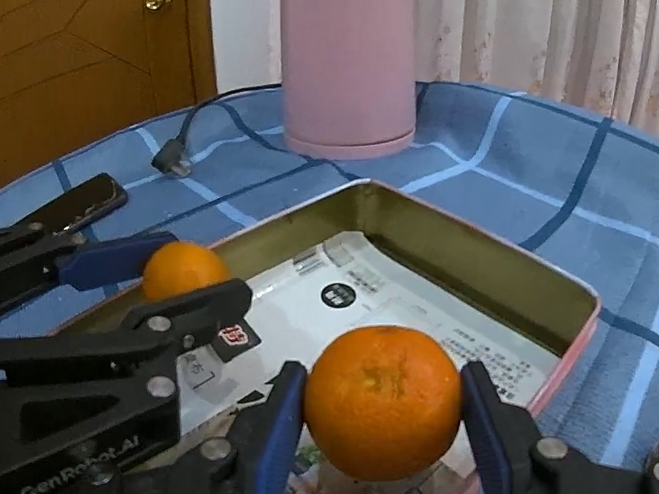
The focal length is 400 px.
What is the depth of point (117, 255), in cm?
13.7
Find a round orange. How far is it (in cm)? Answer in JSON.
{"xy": [382, 400], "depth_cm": 9.6}
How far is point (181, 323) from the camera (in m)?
0.116
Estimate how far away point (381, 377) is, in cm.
9.9
